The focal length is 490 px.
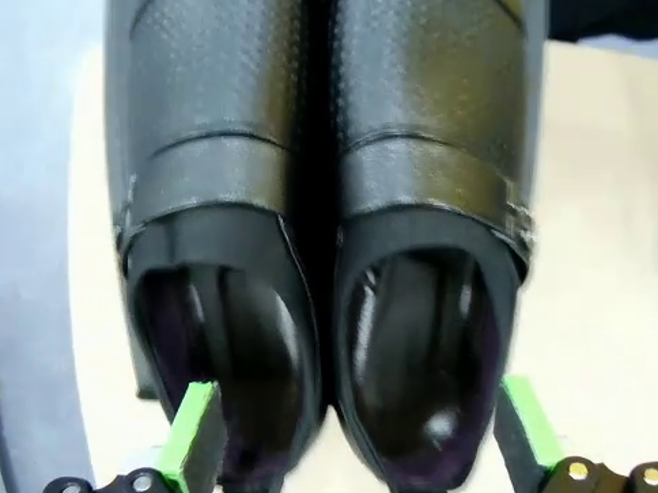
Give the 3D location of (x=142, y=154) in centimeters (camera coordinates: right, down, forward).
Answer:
(-6.6, -3.2, 16.4)

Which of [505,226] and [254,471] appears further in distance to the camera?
[254,471]

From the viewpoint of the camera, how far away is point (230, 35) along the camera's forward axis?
158mm

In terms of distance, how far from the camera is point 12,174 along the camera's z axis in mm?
1239

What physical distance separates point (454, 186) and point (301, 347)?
72 mm

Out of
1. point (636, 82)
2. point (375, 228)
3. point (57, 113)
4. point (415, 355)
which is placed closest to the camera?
point (375, 228)

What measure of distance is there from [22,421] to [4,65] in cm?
109.8

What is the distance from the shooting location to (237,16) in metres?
0.158

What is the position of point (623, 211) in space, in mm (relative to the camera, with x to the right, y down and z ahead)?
(213, -27, 313)

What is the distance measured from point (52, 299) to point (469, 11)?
4.563 feet

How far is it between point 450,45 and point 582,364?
0.267 metres

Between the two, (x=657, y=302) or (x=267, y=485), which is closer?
(x=267, y=485)

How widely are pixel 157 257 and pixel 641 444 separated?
1.254 feet

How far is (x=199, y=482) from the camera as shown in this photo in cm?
11.4

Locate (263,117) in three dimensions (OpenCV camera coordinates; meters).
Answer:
(-0.022, -0.042, 0.157)

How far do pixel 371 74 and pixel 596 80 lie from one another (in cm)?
24.6

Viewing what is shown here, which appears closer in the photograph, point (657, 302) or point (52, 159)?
point (657, 302)

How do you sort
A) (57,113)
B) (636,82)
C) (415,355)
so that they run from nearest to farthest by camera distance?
(415,355), (636,82), (57,113)

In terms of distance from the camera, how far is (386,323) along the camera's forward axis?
16.0cm

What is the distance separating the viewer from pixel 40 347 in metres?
1.250

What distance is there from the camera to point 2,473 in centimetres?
127.2

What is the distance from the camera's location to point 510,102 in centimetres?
16.2

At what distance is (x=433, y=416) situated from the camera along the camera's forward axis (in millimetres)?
172
